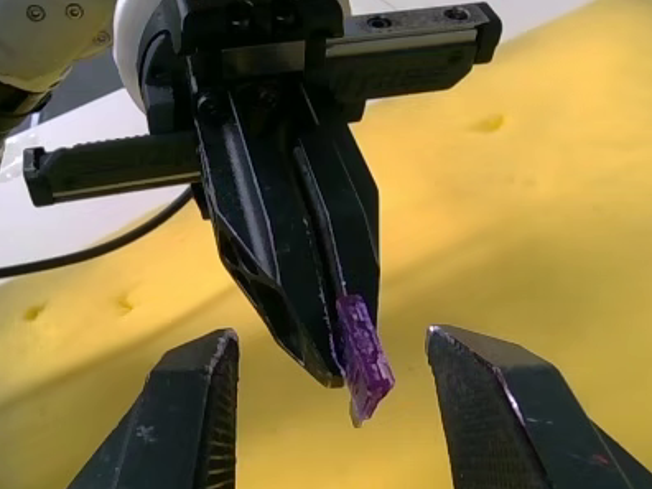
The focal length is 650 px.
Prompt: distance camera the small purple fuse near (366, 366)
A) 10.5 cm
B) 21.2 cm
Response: A

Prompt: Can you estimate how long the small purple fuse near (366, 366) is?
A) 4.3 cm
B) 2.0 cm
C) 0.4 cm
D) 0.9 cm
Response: B

